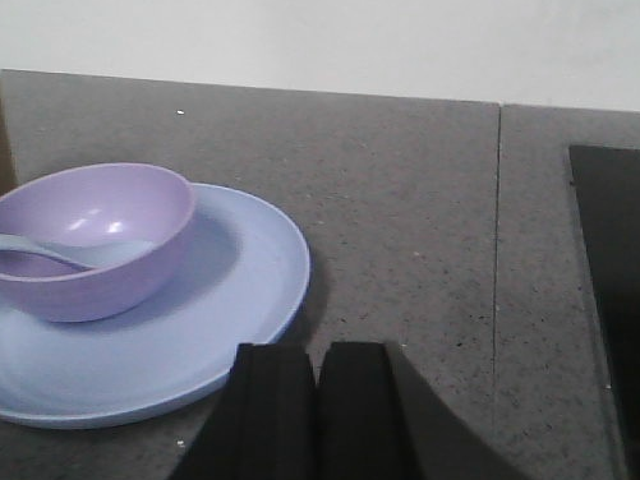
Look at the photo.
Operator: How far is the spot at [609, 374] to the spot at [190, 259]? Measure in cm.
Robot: Measured in 3D, the distance from the spot at [609, 374] to the spot at [190, 259] is 26.7 centimetres.
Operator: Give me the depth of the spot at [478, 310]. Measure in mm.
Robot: The spot at [478, 310] is at a depth of 397 millimetres.
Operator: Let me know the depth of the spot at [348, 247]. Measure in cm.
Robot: The estimated depth of the spot at [348, 247] from the camera is 45.7 centimetres.
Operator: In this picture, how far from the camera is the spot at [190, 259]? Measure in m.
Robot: The spot at [190, 259] is at a depth of 0.434 metres.
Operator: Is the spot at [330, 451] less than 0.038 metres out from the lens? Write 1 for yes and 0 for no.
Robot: 0
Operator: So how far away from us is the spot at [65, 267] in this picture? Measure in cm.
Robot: Relative to the camera, the spot at [65, 267] sits at a depth of 40.1 centimetres.
